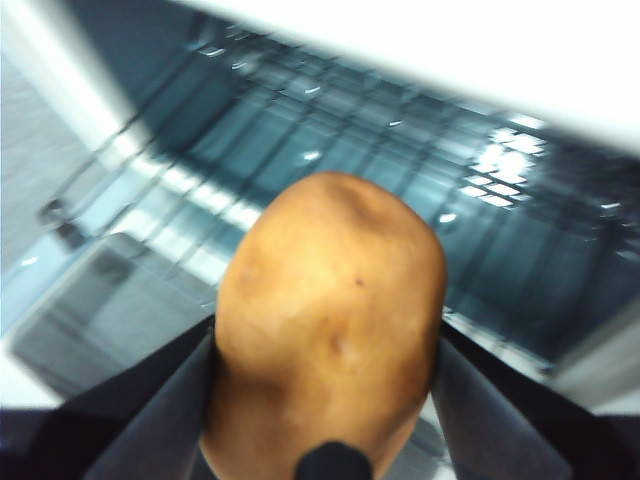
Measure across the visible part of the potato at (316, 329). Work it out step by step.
True size ≈ 5.0 cm
Edges: (217, 318), (435, 344)
Size in pixels = √((435 − 217)² + (344 − 318)²) = 220 px
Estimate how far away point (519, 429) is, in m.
0.083
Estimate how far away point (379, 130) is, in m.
0.290
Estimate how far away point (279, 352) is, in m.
0.090
